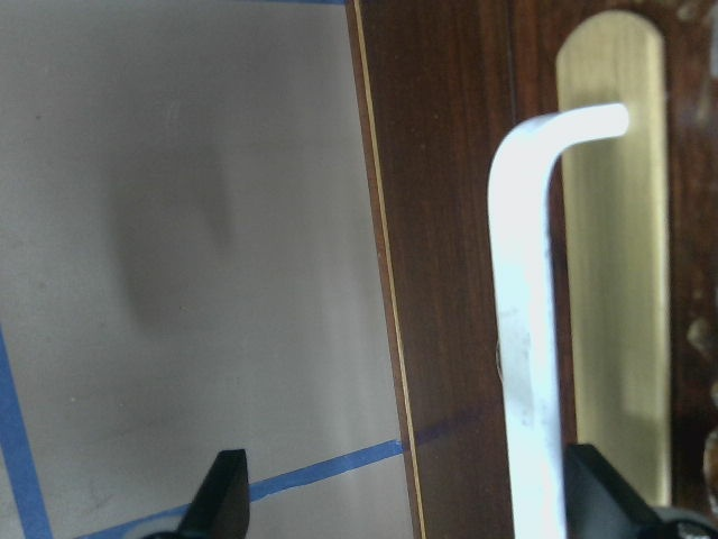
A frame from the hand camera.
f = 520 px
**Question:** How far are the pincers' tips from the white handle seen at [530, 151] in millimetres? Answer in a sentence.
**Answer:** Right now, the white handle seen at [530, 151] is 98 mm from the gripper tips.

